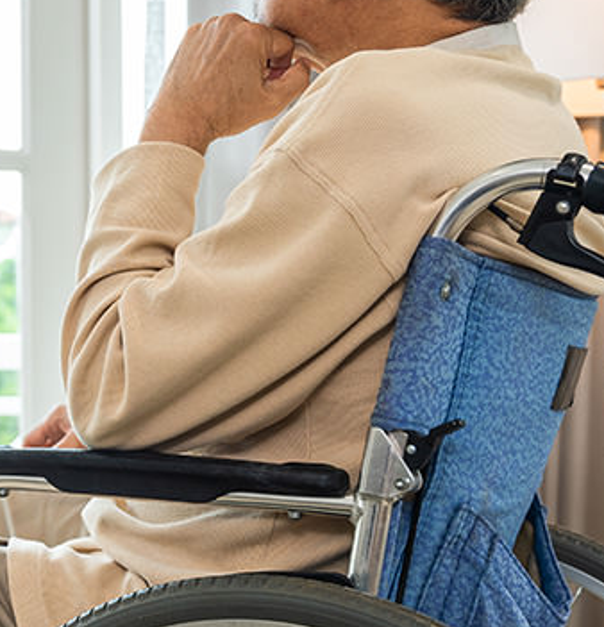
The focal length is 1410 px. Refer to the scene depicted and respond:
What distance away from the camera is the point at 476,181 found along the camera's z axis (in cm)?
89

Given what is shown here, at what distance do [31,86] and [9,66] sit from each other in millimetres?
52

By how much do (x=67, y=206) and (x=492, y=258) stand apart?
4.16 ft

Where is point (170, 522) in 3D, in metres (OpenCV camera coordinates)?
(-0.10, 0.15, 1.04)

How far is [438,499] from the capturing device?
0.91 metres

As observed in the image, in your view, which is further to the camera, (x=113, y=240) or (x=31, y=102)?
(x=31, y=102)

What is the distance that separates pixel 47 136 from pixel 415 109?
48.9 inches

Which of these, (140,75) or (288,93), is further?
(140,75)

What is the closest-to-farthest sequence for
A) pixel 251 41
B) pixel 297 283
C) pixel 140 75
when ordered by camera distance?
pixel 297 283 < pixel 251 41 < pixel 140 75

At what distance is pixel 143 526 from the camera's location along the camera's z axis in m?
1.04

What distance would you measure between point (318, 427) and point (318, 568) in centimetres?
10

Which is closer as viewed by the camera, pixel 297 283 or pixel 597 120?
pixel 297 283

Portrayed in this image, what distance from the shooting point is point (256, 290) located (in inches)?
36.0

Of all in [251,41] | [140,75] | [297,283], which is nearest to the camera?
[297,283]

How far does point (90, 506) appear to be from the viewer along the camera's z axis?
1137 millimetres

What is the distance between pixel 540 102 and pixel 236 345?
1.00ft

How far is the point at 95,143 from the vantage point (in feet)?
6.77

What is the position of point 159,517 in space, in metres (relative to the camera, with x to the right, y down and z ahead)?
(-0.11, 0.15, 1.05)

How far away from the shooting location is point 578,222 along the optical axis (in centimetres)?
105

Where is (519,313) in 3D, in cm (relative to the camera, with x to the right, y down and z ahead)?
(14, 0, 95)

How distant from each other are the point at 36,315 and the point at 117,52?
1.31 ft

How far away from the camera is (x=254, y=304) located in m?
0.91

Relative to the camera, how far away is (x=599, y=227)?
1081 millimetres
